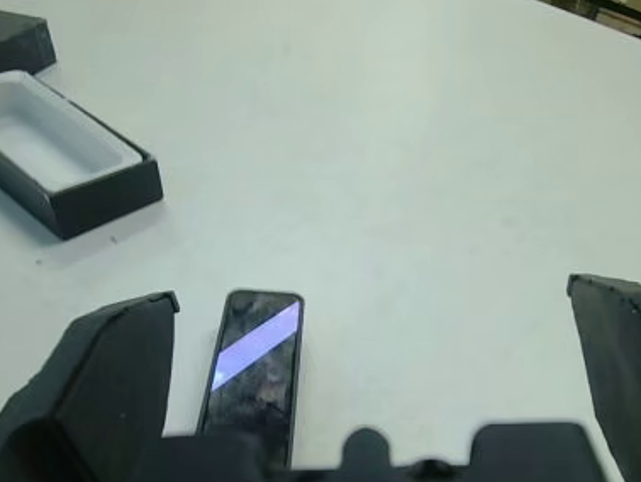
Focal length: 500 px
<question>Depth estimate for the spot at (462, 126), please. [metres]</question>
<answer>approximately 0.356 m</answer>
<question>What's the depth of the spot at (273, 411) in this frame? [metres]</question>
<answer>approximately 0.152 m</answer>
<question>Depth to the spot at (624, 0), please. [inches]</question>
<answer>approximately 88.3 in</answer>
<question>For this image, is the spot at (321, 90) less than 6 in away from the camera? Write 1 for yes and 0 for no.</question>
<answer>0</answer>
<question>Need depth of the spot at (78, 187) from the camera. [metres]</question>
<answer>approximately 0.221 m</answer>
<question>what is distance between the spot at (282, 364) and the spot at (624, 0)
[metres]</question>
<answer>approximately 2.710 m</answer>
